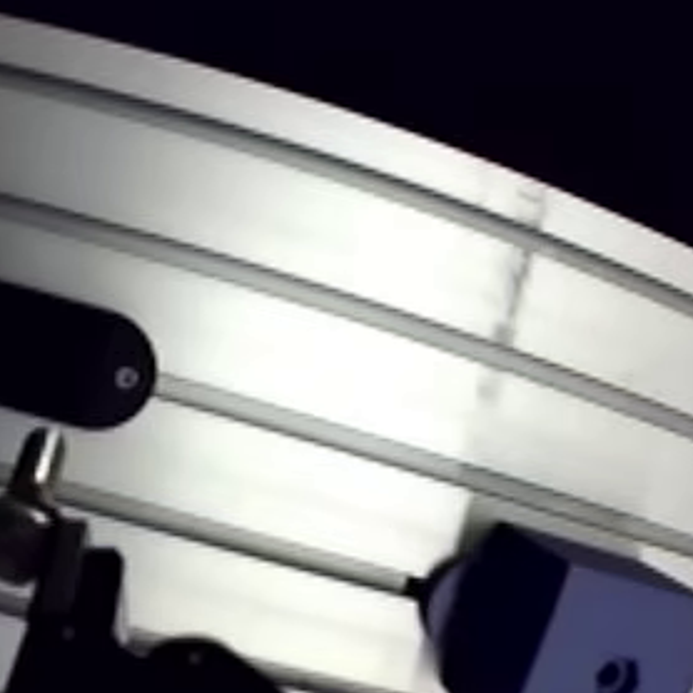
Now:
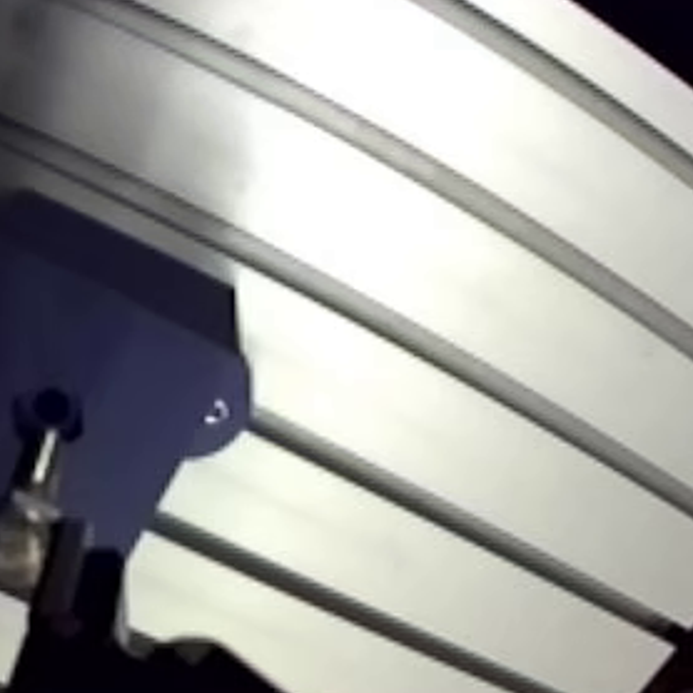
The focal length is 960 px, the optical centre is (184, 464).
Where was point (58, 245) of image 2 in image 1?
[590, 561]
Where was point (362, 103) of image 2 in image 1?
out of view
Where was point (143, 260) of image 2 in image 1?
[612, 557]
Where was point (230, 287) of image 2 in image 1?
[644, 561]
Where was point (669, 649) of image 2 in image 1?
out of view
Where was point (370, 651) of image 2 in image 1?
out of view
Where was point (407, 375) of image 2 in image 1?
out of view
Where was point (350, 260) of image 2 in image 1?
out of view
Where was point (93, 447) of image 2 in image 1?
out of view
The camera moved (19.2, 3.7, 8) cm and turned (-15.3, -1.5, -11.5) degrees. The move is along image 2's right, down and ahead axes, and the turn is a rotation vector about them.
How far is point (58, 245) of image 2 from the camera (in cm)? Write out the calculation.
Match in image 1: (590, 561)
Lens distortion: too large to triangulate
Depth by eye ≈ 24.9 cm
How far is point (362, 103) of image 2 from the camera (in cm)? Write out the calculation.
Match in image 1: out of view, so can't triangulate
Depth by eye ≈ 27.4 cm
